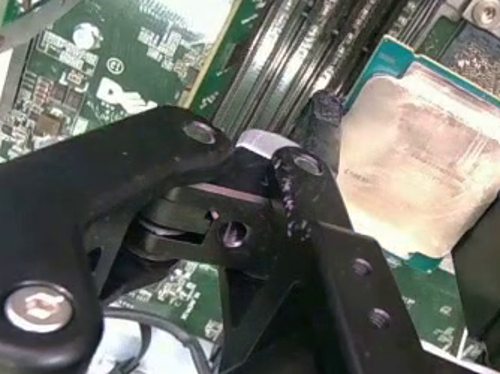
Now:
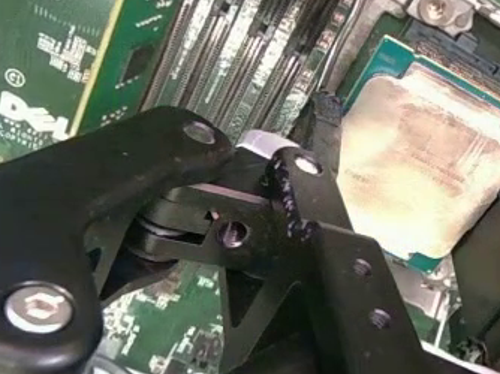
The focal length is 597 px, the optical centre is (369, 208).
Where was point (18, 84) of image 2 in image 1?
[117, 71]
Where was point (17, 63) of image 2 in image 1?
[118, 53]
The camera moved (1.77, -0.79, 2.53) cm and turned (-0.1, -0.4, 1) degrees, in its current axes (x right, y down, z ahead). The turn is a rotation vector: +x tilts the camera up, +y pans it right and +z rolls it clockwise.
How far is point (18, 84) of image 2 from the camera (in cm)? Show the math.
Match in image 1: (117, 71)
Lens distortion: small
Without the rotation = (117, 71) rotated by (0.1, 0.4, -1) degrees = (119, 75)
Shift in x = 119 − 18 = 101 px
Pixels from centre = 119 − 369 = -250 px
Depth = (focal length × move right − pixels from centre × move ahead) / shift = (597 × 1.77 − (-250) × 2.53) / 101 = (1056.69 − (-632.5)) / 101 = 1689.19 / 101 = 16.7 cm
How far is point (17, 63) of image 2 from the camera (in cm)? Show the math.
Match in image 1: (118, 53)
Lens distortion: too large to triangulate
Depth by eye ≈ 15.8 cm
